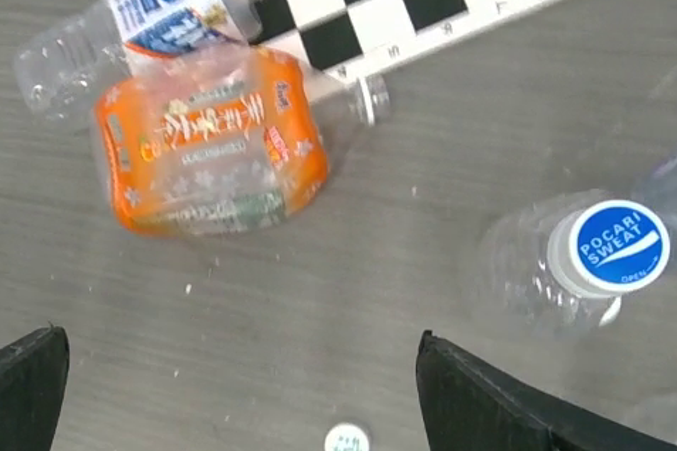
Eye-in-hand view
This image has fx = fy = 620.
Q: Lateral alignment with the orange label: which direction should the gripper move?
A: left
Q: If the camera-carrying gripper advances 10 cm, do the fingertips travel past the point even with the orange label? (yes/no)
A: No.
